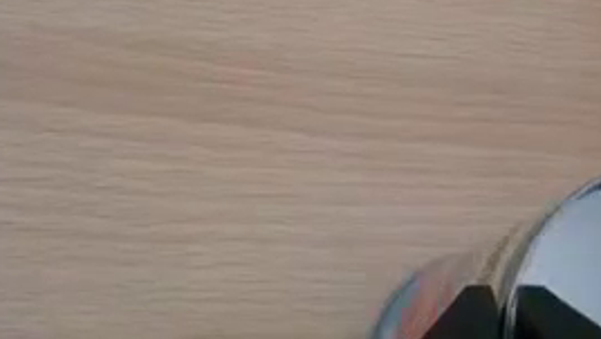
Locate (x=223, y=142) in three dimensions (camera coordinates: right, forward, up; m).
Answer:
(-0.020, 0.212, 0.007)

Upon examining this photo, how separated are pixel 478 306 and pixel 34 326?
0.451 feet

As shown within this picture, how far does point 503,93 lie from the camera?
0.222m

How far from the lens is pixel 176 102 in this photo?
0.214m

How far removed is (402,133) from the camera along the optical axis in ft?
0.709

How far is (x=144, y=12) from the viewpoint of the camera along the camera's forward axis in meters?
0.221

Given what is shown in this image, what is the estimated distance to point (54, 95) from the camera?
0.213 meters

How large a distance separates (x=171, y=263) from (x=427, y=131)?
82 mm

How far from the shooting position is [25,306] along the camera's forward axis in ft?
0.646

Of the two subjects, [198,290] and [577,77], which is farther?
[577,77]

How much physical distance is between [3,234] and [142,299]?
38 millimetres

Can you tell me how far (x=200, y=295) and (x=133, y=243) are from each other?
0.073 ft

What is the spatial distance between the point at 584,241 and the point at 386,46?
0.408 ft

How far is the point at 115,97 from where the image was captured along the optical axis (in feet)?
0.701

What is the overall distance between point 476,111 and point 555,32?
0.132 ft

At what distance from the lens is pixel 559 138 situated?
21.8cm

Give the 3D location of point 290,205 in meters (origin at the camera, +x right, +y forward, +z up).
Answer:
(-0.002, 0.208, -0.010)

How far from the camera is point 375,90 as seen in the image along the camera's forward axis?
0.219 m

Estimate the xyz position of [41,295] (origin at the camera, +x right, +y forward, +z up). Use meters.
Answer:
(-0.064, 0.198, -0.032)
